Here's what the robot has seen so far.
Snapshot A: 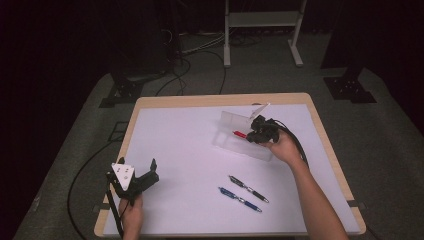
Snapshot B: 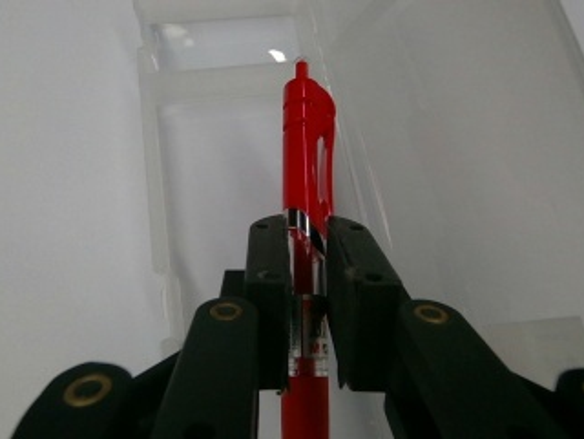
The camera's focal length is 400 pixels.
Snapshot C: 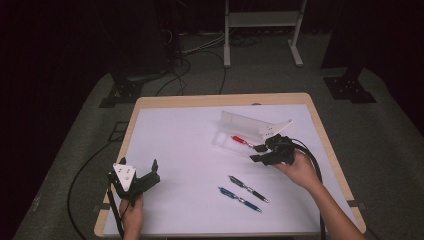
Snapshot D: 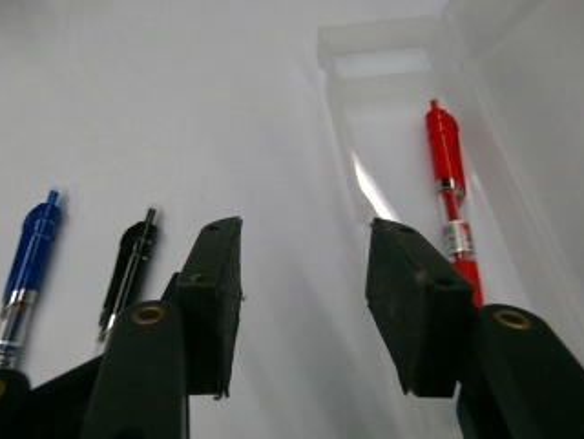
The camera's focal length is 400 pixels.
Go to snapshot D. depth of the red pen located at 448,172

roughly 20.0 cm

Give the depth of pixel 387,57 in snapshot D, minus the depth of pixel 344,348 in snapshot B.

16.9 cm

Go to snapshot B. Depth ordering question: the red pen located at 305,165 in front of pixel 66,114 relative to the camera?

yes

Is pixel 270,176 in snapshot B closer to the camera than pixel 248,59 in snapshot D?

yes

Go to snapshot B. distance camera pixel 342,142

roughly 16.9 cm

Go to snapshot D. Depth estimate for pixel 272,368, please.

roughly 16.7 cm

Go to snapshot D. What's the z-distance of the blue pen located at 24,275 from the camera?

roughly 17.2 cm

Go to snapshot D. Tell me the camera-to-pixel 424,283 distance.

roughly 7.5 cm

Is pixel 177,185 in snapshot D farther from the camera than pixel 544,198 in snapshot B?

yes

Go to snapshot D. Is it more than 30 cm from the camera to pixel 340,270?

no

